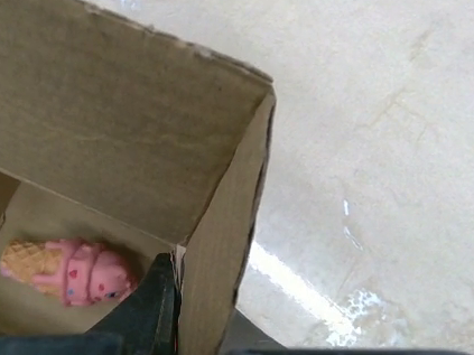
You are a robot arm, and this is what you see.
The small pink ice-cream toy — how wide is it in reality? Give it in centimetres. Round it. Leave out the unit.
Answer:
3
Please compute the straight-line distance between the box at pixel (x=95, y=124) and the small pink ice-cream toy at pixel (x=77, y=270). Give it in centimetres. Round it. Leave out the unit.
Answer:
16
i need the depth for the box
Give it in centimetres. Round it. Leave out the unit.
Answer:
8
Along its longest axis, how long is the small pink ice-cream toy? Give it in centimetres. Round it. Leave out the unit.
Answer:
7
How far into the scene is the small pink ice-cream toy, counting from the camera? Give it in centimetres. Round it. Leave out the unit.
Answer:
23
